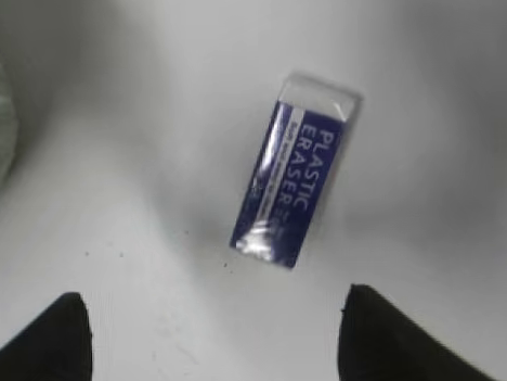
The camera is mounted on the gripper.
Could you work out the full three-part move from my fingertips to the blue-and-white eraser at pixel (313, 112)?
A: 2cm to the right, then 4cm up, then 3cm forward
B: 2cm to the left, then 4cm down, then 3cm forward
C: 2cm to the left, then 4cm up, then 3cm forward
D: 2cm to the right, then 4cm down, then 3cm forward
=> A
